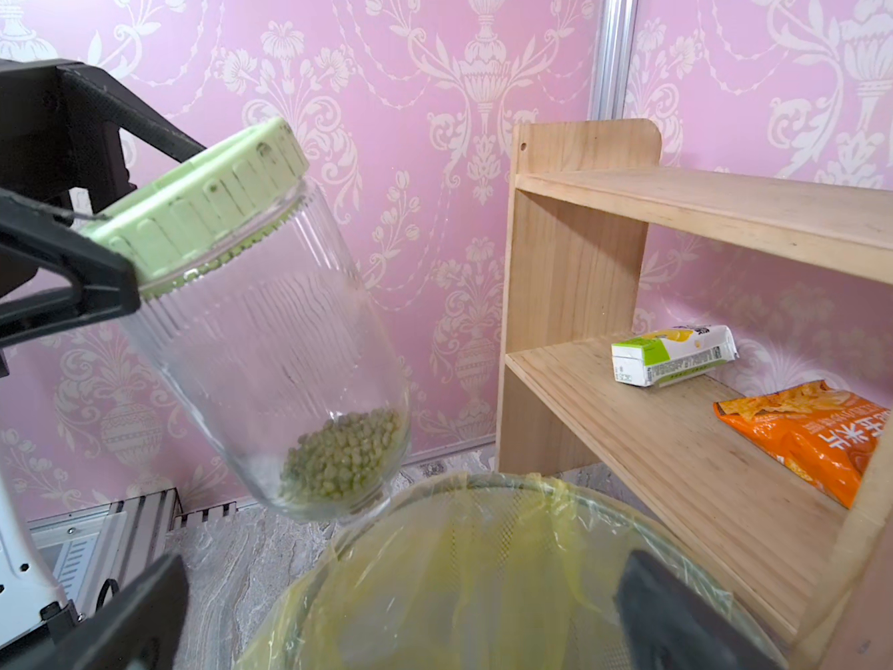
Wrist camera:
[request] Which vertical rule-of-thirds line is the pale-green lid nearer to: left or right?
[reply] left
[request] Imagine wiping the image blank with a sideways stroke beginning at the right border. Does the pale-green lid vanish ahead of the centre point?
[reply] no
